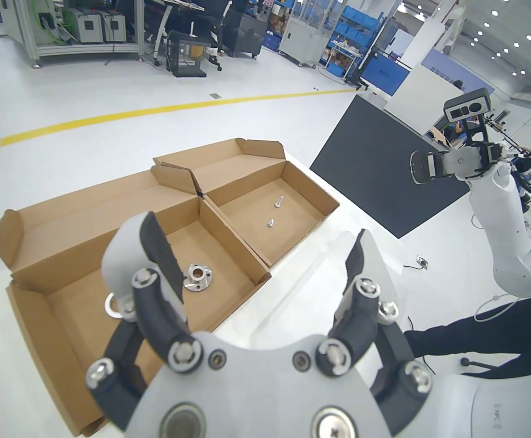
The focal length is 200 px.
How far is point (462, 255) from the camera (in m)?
2.23
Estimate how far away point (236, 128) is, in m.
2.21
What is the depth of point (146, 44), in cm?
246.5
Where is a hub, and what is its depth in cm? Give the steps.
Position in the image: (199, 277)
Edge pixels: (197, 291), (198, 263)
Apparent size = sqrt((198 - 197)^2 + (291 - 263)^2) = 28 px
Actual size: about 5.2 cm
Depth = focal length * actual size / apparent size = 200 * 5.2 / 28 = 37.1 cm
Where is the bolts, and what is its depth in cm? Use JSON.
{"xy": [278, 202], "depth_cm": 56.6}
